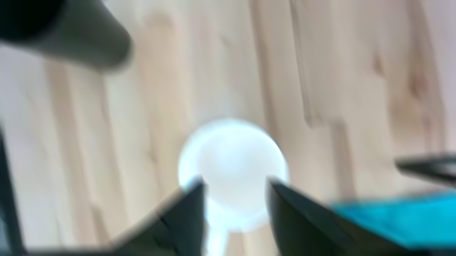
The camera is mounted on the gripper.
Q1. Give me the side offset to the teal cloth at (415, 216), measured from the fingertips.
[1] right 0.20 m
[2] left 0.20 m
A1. 1

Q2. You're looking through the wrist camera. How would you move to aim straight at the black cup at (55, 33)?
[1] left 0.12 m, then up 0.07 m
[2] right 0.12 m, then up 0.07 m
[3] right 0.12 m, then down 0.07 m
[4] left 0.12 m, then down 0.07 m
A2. 1

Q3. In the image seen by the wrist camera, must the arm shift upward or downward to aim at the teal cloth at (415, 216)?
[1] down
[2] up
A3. 1

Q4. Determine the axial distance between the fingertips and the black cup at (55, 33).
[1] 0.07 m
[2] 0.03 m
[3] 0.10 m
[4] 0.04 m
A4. 3

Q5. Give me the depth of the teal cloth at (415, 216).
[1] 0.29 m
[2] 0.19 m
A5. 1

